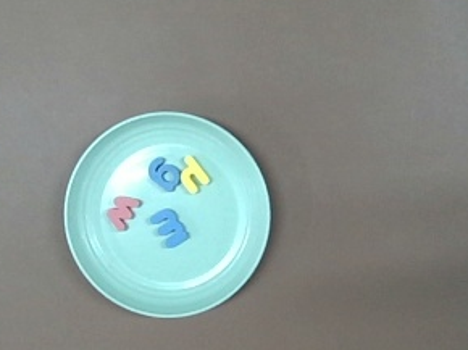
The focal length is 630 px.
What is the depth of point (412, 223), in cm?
62.5
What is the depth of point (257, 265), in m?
0.605
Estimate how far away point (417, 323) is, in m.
0.633
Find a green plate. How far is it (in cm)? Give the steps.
Pixel: (170, 249)
Endpoints: (94, 142), (239, 287)
Size in pixels = sqrt((239 - 94)^2 + (287 - 142)^2) = 205 px
Actual size ≈ 19.9 cm
Depth = focal length * actual size / size in pixels = 630 * 19.9 / 205 = 61.2 cm
